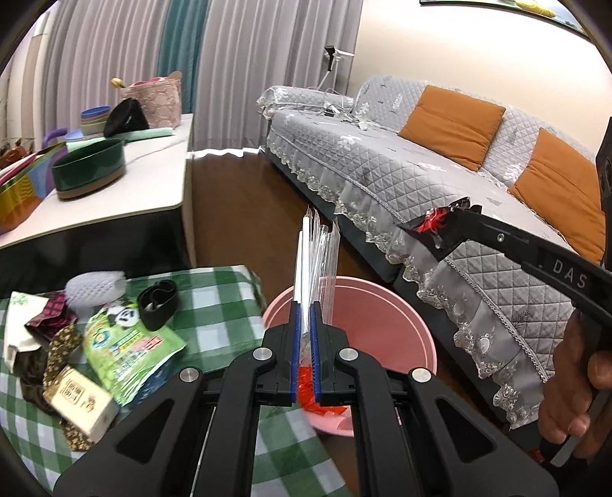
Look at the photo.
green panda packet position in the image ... [126, 337]
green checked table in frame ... yes
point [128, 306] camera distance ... 209 millimeters
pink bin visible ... yes
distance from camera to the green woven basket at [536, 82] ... not in this picture
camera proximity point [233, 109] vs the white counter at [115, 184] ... the white counter at [115, 184]
